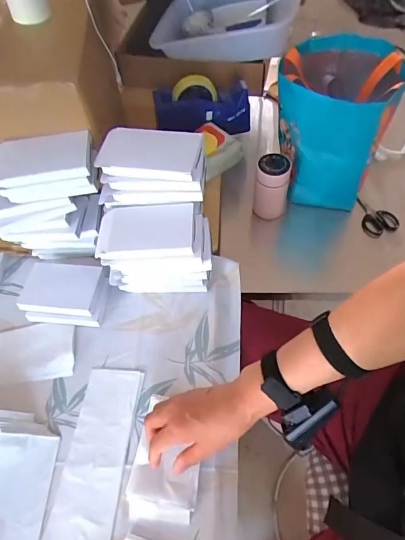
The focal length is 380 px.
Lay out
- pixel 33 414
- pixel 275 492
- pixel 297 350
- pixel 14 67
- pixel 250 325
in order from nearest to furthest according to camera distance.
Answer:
pixel 297 350
pixel 33 414
pixel 250 325
pixel 14 67
pixel 275 492

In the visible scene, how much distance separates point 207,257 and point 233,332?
0.446 feet

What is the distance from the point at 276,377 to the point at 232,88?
26.05 inches

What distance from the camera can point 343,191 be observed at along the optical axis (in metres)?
0.776

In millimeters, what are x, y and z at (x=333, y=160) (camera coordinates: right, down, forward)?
(251, -209, 724)

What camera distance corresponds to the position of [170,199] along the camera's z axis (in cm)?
59.3

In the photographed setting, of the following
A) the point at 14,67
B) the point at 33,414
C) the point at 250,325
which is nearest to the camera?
the point at 33,414

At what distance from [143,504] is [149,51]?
3.014ft

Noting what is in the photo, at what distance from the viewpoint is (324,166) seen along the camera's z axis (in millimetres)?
742

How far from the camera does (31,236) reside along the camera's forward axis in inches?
26.64

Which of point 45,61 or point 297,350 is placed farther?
point 45,61

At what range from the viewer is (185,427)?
1.397ft

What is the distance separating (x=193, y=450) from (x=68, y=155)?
0.462 meters

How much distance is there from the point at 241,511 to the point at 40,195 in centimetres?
84.9

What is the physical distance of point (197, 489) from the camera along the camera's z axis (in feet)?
1.589

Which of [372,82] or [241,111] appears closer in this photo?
[372,82]

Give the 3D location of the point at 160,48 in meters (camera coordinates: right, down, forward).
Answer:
(-0.104, -0.542, 0.928)

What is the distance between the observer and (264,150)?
0.940 m

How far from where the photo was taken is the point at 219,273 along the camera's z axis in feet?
2.160

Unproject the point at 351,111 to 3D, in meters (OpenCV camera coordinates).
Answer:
(0.243, -0.257, 0.616)

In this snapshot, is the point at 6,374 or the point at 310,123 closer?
the point at 6,374

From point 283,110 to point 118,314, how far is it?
0.479 metres

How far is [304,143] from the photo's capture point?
718mm
